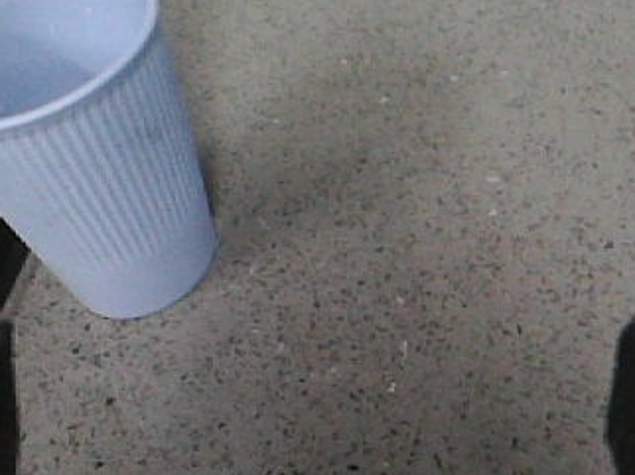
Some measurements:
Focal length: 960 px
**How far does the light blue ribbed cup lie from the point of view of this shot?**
33.9 cm.

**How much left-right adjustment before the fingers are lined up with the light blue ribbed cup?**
9.6 cm left.

